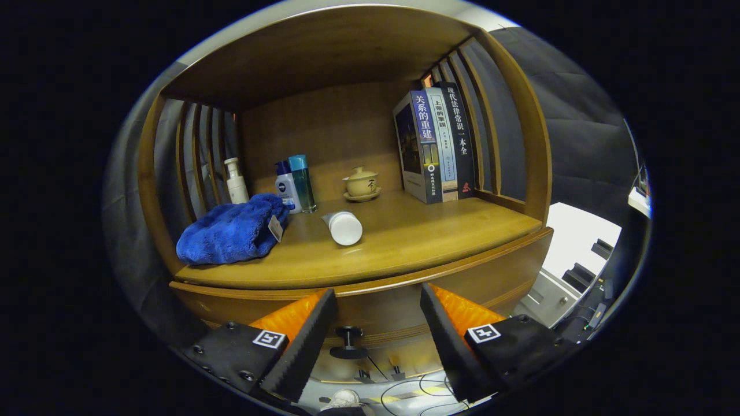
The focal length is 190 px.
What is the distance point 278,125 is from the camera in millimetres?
388

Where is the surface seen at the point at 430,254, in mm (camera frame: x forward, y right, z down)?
(170, 53, 42)

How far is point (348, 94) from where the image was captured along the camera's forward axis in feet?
1.273

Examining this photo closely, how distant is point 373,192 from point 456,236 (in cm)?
25.7

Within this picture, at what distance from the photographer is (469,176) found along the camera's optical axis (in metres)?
0.305

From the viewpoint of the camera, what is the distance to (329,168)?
1.457 ft

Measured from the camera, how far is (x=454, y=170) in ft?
0.969

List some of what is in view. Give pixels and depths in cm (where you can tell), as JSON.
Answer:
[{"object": "blue cloth", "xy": [231, 231]}, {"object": "pump bottle", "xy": [236, 182], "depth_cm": 36.7}, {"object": "small dark round knob", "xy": [348, 334]}, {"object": "lidded tea cup", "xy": [362, 184], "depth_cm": 38.5}, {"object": "white bottle", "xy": [343, 226], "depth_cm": 20.6}]

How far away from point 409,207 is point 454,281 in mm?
193

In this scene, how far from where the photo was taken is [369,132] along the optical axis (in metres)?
0.428

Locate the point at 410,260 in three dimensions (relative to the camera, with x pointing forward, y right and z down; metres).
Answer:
(0.166, 0.032, 0.047)

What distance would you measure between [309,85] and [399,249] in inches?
19.97

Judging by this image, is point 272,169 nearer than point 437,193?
No

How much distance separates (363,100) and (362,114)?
0.048m

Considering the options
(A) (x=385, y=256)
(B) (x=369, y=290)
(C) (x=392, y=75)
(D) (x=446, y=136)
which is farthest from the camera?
(C) (x=392, y=75)

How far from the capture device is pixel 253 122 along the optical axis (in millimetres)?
372

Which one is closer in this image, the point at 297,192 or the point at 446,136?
the point at 446,136

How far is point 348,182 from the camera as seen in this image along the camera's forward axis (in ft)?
1.261
